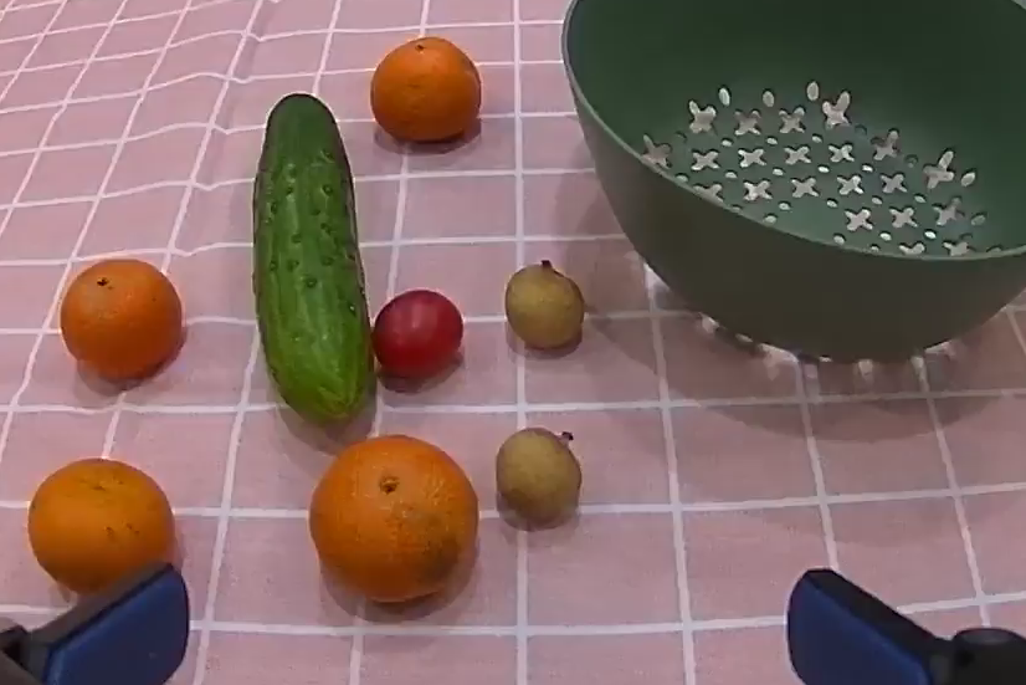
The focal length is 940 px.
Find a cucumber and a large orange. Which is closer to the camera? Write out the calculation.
Cucumber: pixel (314, 321), depth ≈ 29.0 cm
Large orange: pixel (390, 506), depth ≈ 24.7 cm
Comparison: 24.7 < 29.0
Answer: large orange
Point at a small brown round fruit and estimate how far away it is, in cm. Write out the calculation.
Location: (535, 461)
Edge pixels: (539, 428), (539, 525)
Span in the image = 525 − 428 = 97 px
Actual span ≈ 2.8 cm
Distance = focal length × actual span ÷ span in the image = 940 × 2.8 ÷ 97 = 27.1 cm
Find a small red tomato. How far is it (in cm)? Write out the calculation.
Location: (417, 332)
Edge pixels: (373, 335), (462, 335)
Span in the image = 462 − 373 = 89 px
Actual span ≈ 2.9 cm
Distance = focal length × actual span ÷ span in the image = 940 × 2.9 ÷ 89 = 30.6 cm
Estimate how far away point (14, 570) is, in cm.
27.6
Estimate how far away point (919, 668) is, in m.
0.090
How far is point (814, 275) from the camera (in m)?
0.249
